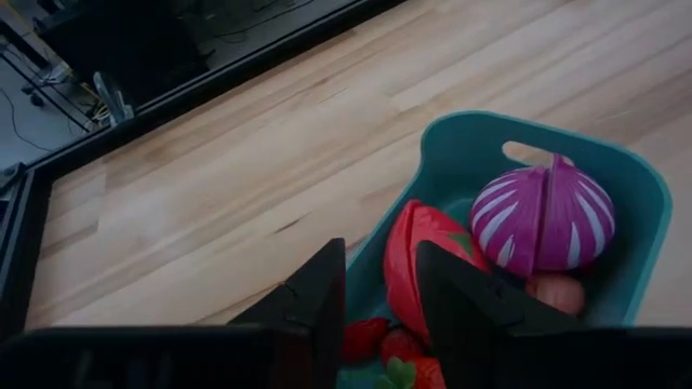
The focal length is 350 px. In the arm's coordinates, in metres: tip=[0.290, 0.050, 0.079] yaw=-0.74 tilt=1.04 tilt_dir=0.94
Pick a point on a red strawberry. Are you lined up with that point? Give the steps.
Red strawberry: at (366, 331)
Going straight down, the gripper lands at: (394, 317)
Error right in the picture: about -0.014 m
Error up in the picture: about -0.001 m
Picture right, in the arm's axes = (cos(yaw), sin(yaw)) = (cos(-0.74), sin(-0.74)) = (0.738, -0.674)
Picture up, in the arm's axes = (-sin(yaw), cos(yaw)) = (0.674, 0.738)
Move = error right * picture right + error up * picture up = -0.014 * (0.738, -0.674) + (-0.001) * (0.674, 0.738) = (-0.011, 0.009) m
Goal = tip + move = (0.290, 0.050) + (-0.011, 0.009) = (0.279, 0.059) m
Distance to move = sqrt((-0.011)^2 + 0.009^2) = 0.014 m
Lined up (within 0.02 m)? 0.014 < 0.02, so yes
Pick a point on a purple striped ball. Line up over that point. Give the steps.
Purple striped ball: at (542, 210)
Going straight down, the gripper lands at: (394, 317)
Error right in the picture: about 0.063 m
Error up in the picture: about 0.030 m
Picture right, in the arm's axes = (cos(yaw), sin(yaw)) = (cos(-0.74), sin(-0.74)) = (0.738, -0.674)
Picture up, in the arm's axes = (-sin(yaw), cos(yaw)) = (0.674, 0.738)
Move = error right * picture right + error up * picture up = 0.063 * (0.738, -0.674) + 0.030 * (0.674, 0.738) = (0.067, -0.020) m
Goal = tip + move = (0.290, 0.050) + (0.067, -0.020) = (0.357, 0.030) m
Distance to move = sqrt(0.067^2 + (-0.020)^2) = 0.070 m
Lined up before the move (within 0.02 m)? 0.070 >= 0.02, so no
